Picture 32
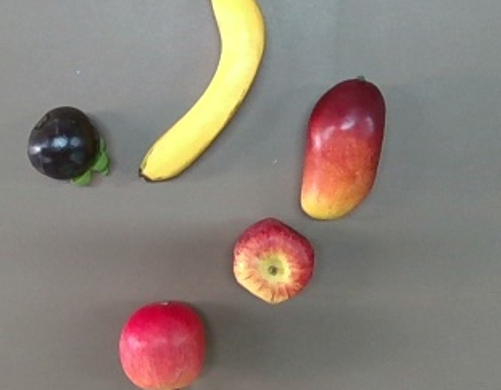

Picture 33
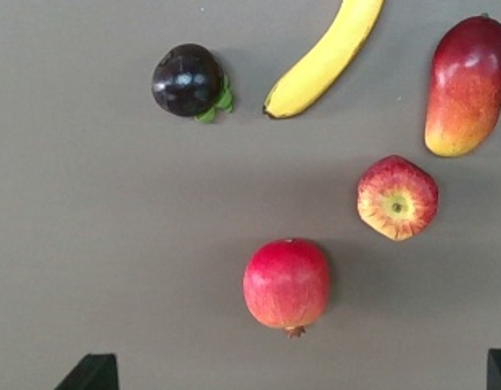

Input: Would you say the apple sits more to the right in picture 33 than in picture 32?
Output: yes
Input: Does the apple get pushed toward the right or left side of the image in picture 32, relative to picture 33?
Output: left
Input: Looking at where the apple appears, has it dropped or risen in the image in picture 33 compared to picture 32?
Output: risen
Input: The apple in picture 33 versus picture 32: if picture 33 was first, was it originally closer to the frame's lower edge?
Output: no
